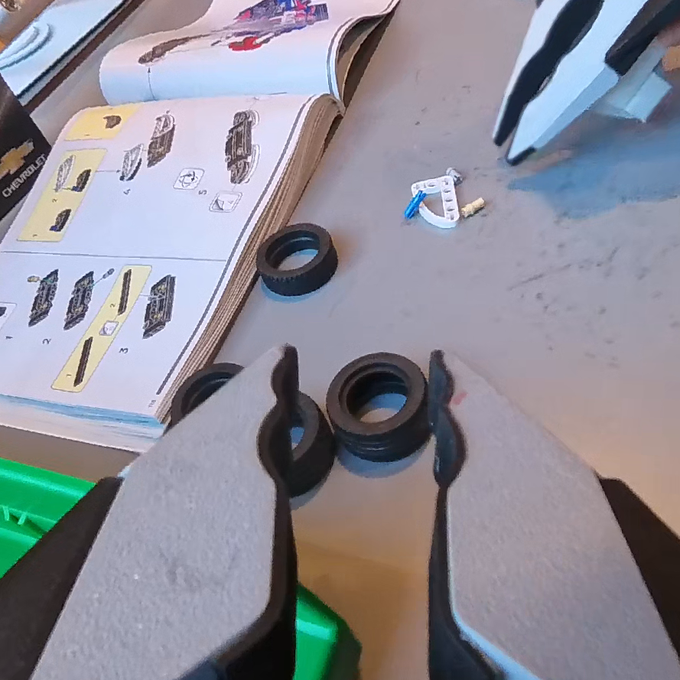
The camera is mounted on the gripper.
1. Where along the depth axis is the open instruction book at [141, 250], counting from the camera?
Estimated at 37.0 cm.
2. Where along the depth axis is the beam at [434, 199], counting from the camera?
Estimated at 35.5 cm.
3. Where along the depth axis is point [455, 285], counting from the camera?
Estimated at 30.9 cm.
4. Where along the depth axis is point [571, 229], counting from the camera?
Estimated at 31.0 cm.
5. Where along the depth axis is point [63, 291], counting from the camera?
Estimated at 37.7 cm.
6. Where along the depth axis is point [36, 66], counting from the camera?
Estimated at 63.4 cm.
